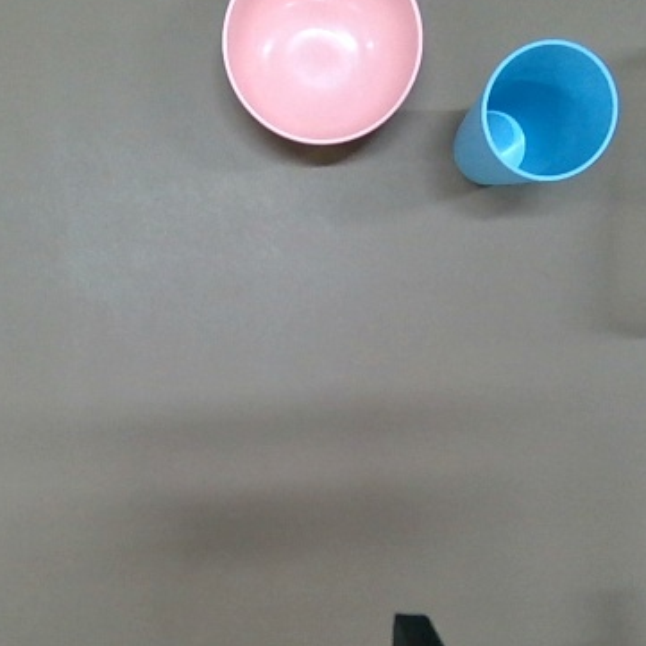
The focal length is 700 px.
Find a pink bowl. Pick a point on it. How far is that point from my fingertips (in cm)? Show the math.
Where the fingertips would meet: at (195, 629), depth ≈ 16.4 cm
Pink bowl: at (321, 20), depth ≈ 49.9 cm
Forward = object depth - fingertip depth = 49.9 - 16.4 = 33.5 cm
Right of the fingertips ≈ 6.9 cm
Down from the fingertips ≈ -31.8 cm
Total distance = sqrt(forward^2 + right^2 + down^2) = sqrt(33.5^2 + 6.9^2 + (-31.8)^2) = 46.7 cm
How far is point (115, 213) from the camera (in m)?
0.532
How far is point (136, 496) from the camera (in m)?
0.557
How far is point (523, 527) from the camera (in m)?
0.559
